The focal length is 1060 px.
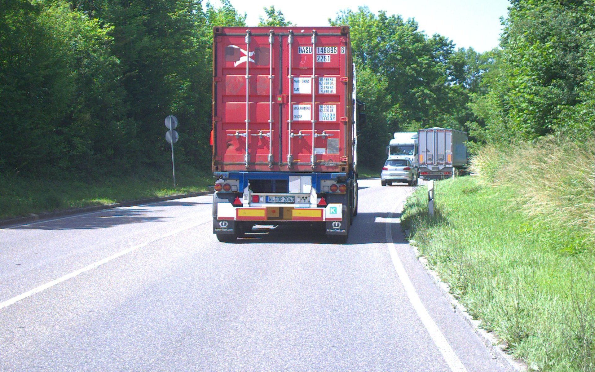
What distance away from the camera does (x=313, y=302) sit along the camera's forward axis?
1047 centimetres

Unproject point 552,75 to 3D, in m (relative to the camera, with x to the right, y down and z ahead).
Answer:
(6.87, -2.83, 28.38)

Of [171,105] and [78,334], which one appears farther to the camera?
[171,105]

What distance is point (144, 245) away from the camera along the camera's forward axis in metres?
16.8

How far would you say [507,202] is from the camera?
83.2 ft

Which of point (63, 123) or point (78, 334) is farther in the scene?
point (63, 123)

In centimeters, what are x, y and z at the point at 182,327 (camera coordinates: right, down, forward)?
(-94, 121, 890)

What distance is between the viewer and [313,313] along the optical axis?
991cm

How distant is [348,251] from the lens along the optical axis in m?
15.9

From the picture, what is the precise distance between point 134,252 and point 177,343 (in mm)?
7423

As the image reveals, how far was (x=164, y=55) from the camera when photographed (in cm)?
5289

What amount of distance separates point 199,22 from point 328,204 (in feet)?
115

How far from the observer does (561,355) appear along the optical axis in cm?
700

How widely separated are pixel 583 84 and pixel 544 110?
249 centimetres

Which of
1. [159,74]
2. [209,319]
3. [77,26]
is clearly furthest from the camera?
[159,74]

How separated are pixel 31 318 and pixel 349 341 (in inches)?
114

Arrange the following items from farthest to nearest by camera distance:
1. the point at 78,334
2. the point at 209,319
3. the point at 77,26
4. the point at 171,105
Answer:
1. the point at 171,105
2. the point at 77,26
3. the point at 209,319
4. the point at 78,334

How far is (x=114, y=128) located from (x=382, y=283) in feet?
118

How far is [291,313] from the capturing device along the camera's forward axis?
9.73 meters

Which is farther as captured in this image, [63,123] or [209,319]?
[63,123]

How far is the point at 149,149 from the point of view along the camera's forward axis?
50.4 m

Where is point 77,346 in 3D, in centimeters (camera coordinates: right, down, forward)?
(-167, 125, 815)

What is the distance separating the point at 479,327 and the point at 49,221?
14918mm
